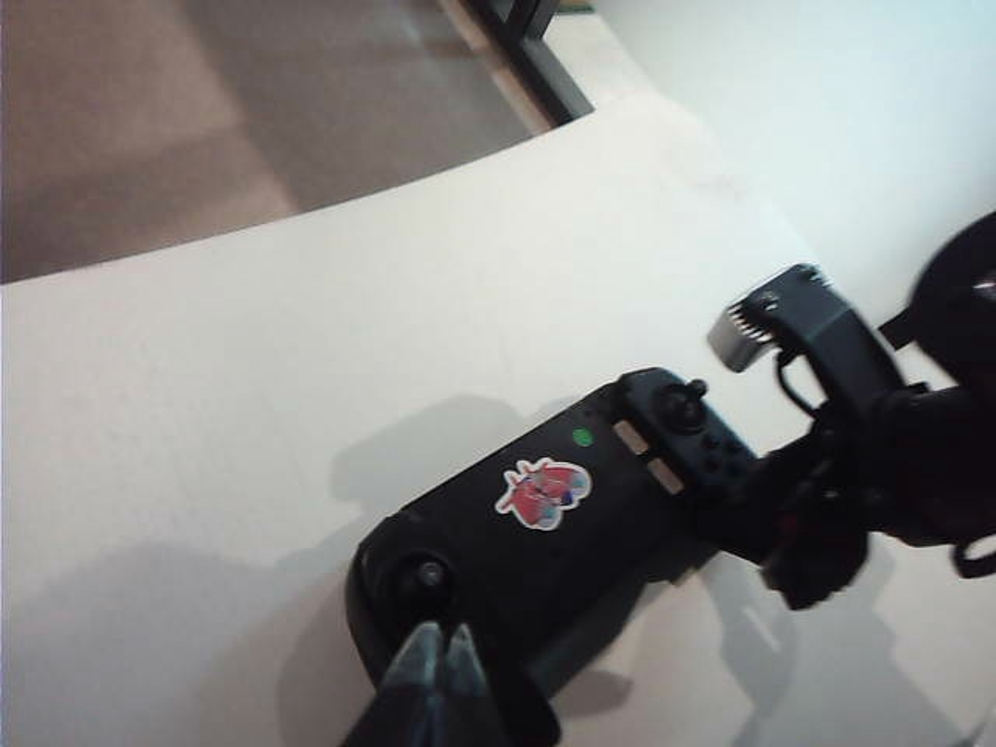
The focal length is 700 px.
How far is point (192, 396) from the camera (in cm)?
30.9
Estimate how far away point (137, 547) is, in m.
0.274
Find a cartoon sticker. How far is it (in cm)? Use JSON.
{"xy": [545, 489], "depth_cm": 33.1}
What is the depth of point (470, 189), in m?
0.434
